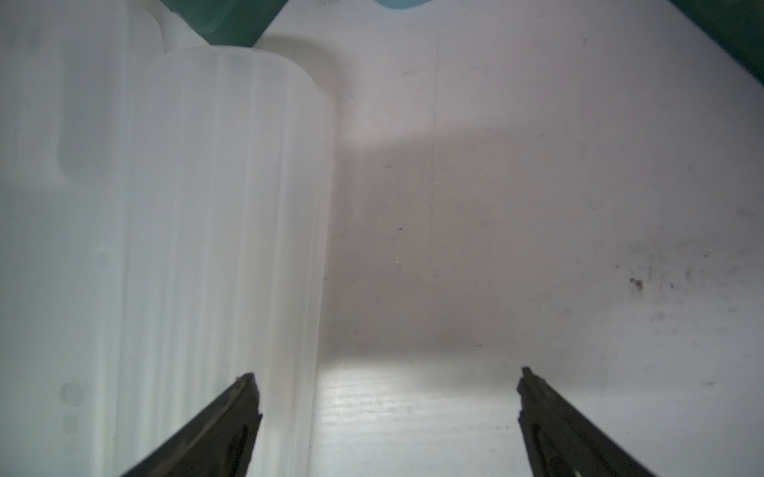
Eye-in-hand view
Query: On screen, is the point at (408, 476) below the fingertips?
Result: Yes.
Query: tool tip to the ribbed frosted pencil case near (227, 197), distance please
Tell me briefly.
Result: The ribbed frosted pencil case near (227, 197) sits 9.7 cm from the gripper's fingertips.
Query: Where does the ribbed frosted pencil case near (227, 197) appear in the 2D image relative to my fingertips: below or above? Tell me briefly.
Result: The ribbed frosted pencil case near (227, 197) appears above the fingertips in the 2D image.
